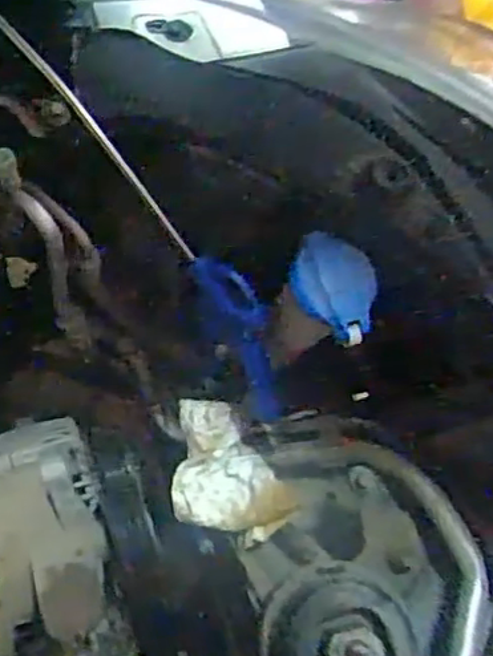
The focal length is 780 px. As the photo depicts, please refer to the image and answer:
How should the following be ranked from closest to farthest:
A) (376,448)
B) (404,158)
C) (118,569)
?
(404,158) → (376,448) → (118,569)

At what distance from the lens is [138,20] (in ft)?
1.728

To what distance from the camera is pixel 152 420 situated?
66.3cm

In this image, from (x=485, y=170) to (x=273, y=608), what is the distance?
0.310m

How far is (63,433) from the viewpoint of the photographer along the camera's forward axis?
0.622 metres

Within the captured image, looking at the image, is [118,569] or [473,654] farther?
[118,569]

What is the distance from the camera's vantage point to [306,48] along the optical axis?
57.2 centimetres

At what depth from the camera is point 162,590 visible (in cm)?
64.8

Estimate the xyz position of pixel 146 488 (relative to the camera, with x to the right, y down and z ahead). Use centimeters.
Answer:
(-8.7, 13.7, 65.2)

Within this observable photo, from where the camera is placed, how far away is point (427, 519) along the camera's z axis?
1.860 feet

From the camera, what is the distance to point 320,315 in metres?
0.481

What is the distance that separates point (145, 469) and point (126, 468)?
21 mm

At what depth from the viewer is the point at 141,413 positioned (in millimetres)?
670

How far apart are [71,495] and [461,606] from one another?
279 mm

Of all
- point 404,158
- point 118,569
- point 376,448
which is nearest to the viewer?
point 404,158

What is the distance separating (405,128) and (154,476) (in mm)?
336

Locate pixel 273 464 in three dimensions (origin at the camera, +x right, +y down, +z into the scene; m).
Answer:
(0.018, 0.108, 0.619)

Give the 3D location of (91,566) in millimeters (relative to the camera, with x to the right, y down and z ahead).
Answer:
(-114, 174, 548)

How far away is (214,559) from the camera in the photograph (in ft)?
1.945

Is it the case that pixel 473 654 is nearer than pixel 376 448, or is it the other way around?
pixel 473 654

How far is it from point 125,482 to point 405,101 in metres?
0.375

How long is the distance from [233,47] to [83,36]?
10.2 cm
